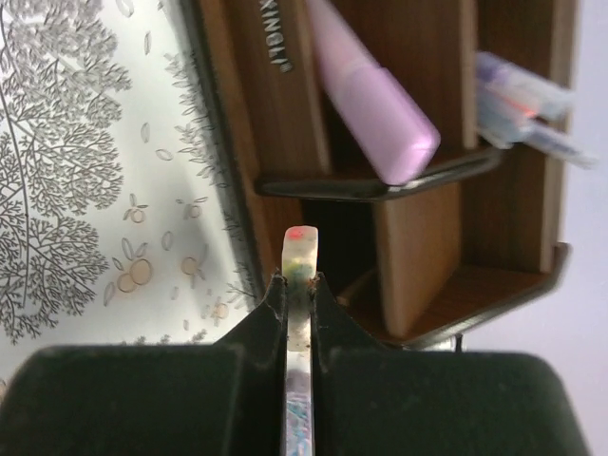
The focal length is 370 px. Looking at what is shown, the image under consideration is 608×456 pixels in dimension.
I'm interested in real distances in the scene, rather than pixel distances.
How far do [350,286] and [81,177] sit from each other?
0.461 ft

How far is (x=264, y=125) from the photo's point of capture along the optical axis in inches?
6.71

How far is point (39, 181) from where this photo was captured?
0.130m

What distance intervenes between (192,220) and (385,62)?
0.115 m

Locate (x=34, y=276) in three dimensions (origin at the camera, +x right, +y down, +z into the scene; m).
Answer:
(-0.096, 0.016, 0.132)

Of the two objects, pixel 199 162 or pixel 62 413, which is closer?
pixel 62 413

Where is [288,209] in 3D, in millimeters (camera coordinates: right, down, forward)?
(-9, -12, 203)

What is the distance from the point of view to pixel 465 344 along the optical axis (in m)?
0.558

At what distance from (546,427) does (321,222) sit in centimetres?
19.5

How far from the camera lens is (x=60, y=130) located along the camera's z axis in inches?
5.27

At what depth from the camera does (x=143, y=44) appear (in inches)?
6.05

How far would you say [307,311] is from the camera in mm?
128

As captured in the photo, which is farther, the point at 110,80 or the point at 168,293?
the point at 168,293

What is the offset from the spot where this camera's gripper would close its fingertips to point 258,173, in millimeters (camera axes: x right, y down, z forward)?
(-21, -48, 32)

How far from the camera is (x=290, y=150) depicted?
0.167 metres

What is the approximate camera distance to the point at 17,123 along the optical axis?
124 mm

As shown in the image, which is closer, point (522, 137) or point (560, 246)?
point (522, 137)

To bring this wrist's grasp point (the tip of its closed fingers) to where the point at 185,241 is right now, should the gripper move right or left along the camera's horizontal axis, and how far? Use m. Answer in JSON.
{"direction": "left", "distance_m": 0.055}

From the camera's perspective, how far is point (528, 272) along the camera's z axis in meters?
0.201

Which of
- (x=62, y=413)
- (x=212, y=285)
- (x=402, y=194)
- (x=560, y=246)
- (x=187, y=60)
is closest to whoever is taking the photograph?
(x=62, y=413)

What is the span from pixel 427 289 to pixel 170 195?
0.131m

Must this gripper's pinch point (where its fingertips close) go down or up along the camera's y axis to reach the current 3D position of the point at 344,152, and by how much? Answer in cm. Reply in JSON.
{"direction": "up", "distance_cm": 5.2}

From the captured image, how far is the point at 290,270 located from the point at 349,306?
0.080m

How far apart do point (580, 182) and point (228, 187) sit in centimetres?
39.2

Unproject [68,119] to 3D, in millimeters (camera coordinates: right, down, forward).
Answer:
(-86, -41, 136)

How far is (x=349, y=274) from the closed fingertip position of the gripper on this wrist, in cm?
7.5

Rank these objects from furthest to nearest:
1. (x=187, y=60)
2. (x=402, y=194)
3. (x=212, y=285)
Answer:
(x=212, y=285) → (x=187, y=60) → (x=402, y=194)
